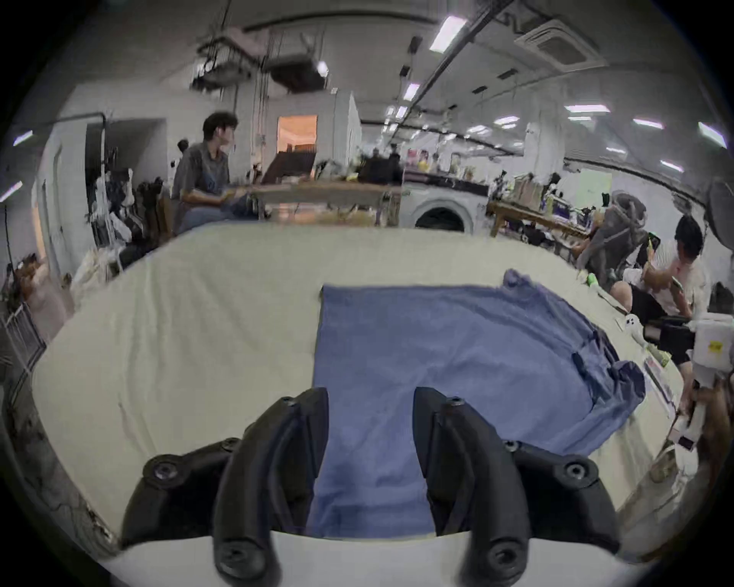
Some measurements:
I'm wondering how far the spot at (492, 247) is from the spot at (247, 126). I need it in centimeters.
approx 612.9 centimeters
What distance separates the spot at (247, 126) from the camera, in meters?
That's 3.844 meters.
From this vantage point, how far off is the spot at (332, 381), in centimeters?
The spot at (332, 381) sits about 25.4 centimeters away.
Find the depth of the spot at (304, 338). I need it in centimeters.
About 31.5 centimeters.
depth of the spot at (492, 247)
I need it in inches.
Somewhere near 33.3 inches.
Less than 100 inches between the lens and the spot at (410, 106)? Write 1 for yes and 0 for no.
0
